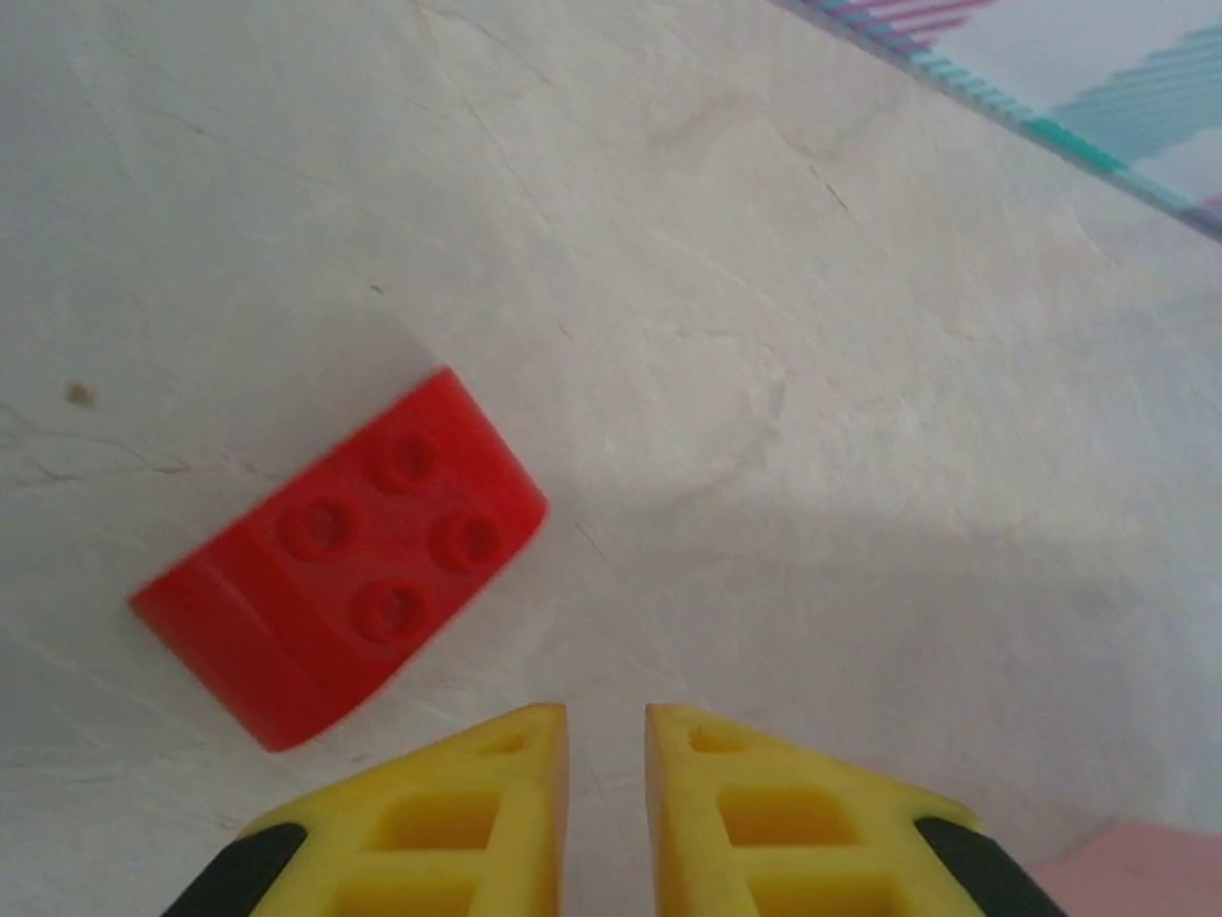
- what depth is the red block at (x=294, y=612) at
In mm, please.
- Maybe 106mm.
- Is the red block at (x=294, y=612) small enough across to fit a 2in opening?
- yep
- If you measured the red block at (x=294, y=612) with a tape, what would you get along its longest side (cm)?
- close to 5.8cm
